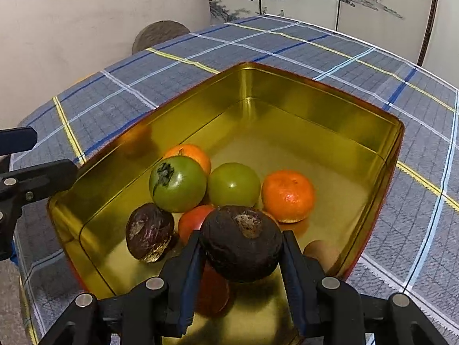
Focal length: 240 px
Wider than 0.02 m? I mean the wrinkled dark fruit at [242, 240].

Yes

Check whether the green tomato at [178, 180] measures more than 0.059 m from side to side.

No

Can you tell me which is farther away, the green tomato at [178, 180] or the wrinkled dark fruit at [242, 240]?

The green tomato

